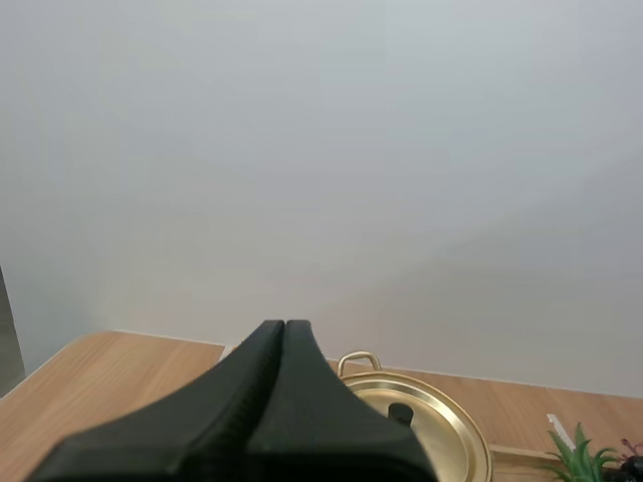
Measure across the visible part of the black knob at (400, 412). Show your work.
Actual size ≈ 2.1 cm
Endpoints: (389, 409), (412, 416)
Size in the image = √((412 − 389)² + (416 − 409)²) = 24 px
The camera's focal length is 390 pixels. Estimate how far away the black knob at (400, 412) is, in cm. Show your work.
Distance = focal length × actual size ÷ size in the image = 390 × 2.1 ÷ 24 = 34.1 cm
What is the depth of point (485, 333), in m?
0.54
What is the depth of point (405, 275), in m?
0.52
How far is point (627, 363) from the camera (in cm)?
54.4
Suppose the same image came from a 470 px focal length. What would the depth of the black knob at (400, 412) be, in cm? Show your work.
Distance = focal length × actual size ÷ size in the image = 470 × 2.1 ÷ 24 = 41.1 cm
